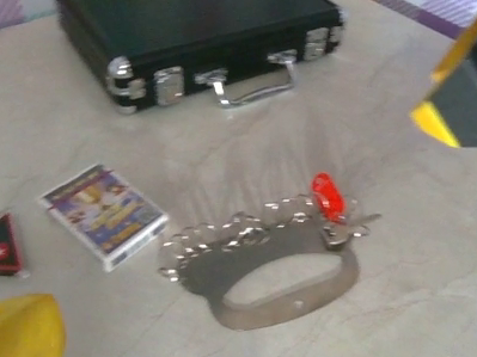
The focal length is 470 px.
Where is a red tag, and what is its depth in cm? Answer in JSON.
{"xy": [329, 199], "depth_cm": 41.0}
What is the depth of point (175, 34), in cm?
49.1
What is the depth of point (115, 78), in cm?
44.7
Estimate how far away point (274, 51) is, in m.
0.546
